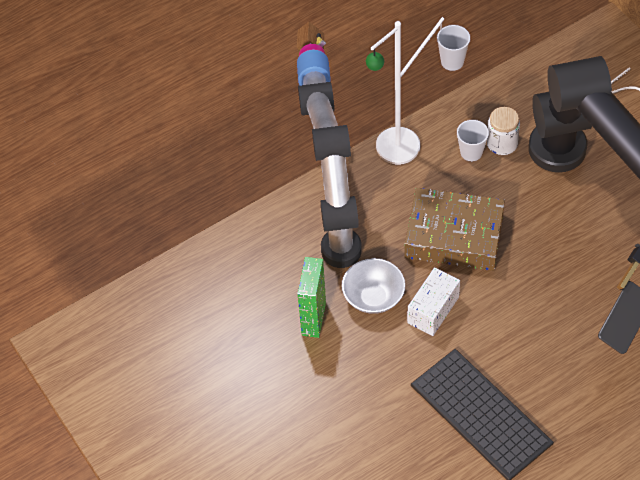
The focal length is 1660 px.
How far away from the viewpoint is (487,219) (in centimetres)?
371.1

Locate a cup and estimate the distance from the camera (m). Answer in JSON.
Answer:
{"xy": [453, 46], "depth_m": 3.825}

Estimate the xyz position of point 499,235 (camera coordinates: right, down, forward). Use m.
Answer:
(0.404, -0.010, 3.727)

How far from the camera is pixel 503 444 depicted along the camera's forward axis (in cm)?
345.7

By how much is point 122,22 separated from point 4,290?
988 mm

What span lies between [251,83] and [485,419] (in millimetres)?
1744

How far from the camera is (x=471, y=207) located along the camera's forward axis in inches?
146.85

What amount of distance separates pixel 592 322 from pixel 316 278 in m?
0.62

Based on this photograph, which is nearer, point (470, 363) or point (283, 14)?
point (470, 363)

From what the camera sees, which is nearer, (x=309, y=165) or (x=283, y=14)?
(x=309, y=165)

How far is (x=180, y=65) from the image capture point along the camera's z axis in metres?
4.96

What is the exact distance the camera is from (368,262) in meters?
3.68

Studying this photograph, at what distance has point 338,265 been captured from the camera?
12.188ft

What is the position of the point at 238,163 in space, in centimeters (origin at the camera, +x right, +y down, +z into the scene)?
(-23.4, -21.9, 475.3)

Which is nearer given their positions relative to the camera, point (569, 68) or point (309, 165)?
point (569, 68)

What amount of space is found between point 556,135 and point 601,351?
1.676 feet

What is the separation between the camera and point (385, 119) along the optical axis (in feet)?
15.81

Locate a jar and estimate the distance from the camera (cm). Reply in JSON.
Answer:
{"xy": [503, 130], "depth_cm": 380.0}

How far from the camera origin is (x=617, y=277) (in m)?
3.69
